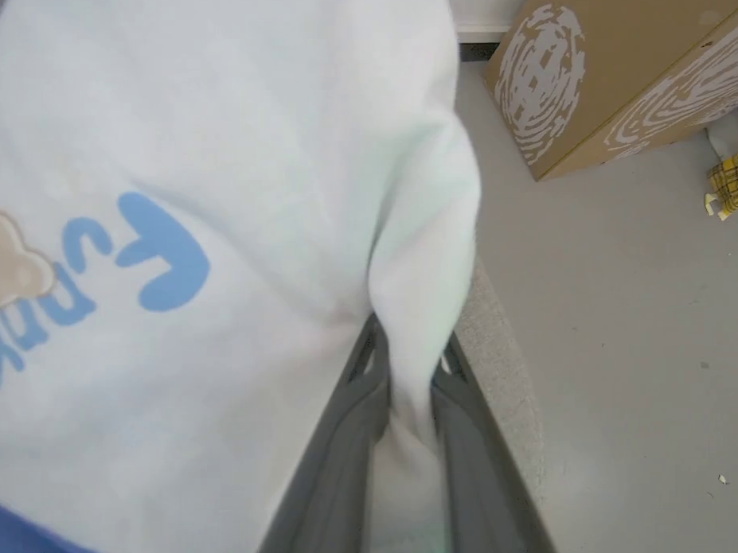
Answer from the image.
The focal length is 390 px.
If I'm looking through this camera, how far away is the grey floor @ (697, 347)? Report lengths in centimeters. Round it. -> approx. 58 cm
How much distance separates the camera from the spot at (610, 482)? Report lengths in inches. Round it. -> approx. 19 in
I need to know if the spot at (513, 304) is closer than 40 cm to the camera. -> no
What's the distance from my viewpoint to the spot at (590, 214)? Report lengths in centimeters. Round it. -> approx. 62 cm
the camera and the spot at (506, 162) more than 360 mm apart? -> yes
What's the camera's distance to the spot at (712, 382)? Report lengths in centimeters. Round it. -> approx. 57 cm
